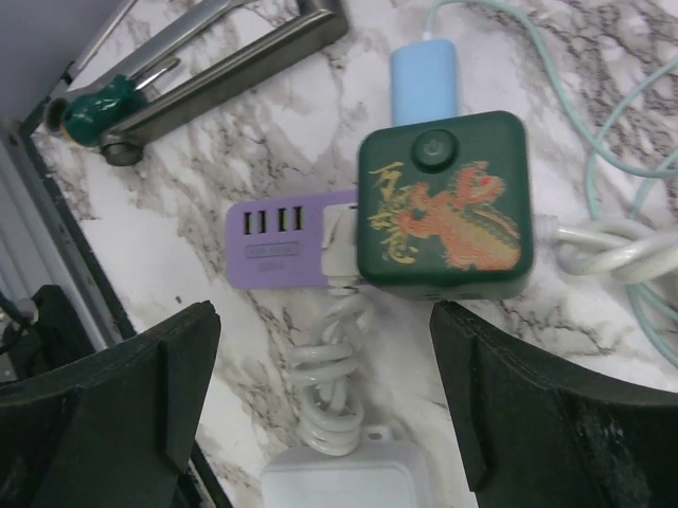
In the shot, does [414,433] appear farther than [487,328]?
Yes

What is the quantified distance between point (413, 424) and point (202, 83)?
0.783 feet

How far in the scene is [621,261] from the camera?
16.2cm

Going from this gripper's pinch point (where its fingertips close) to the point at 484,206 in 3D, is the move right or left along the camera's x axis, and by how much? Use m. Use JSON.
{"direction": "right", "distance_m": 0.050}

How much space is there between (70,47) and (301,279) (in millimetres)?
351

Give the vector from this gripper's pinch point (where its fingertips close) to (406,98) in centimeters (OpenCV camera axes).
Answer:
(3.1, -8.1, 1.1)

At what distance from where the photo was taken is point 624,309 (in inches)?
7.45

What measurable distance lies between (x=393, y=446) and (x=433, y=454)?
2.9 centimetres

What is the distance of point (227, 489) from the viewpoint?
25.6cm

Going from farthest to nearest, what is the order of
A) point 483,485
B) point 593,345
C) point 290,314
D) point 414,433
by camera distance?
point 290,314 > point 414,433 > point 593,345 > point 483,485

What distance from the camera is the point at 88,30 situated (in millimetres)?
379

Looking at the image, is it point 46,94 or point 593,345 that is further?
point 46,94

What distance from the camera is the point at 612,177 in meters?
0.196

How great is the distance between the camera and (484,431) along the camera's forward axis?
0.327 ft

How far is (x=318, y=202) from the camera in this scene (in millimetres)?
217

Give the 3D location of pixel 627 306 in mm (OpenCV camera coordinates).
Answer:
(131, 23, 189)

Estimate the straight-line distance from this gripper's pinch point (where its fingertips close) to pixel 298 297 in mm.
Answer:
103

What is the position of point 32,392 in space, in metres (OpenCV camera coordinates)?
(-0.054, 0.024, 0.072)

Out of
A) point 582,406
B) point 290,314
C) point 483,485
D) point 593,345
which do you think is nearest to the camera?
point 582,406

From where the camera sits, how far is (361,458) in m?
0.191

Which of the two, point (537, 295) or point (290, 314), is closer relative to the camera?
point (537, 295)

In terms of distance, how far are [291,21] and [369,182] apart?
0.152 meters

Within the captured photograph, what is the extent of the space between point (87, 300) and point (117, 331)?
0.129 feet

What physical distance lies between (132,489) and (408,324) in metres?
0.159

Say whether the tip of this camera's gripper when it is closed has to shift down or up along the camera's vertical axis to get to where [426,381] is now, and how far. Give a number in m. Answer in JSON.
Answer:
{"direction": "down", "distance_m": 0.046}

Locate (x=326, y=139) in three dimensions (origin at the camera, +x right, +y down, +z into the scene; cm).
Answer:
(-0.9, -7.1, 25.3)

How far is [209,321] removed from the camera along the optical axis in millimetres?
140
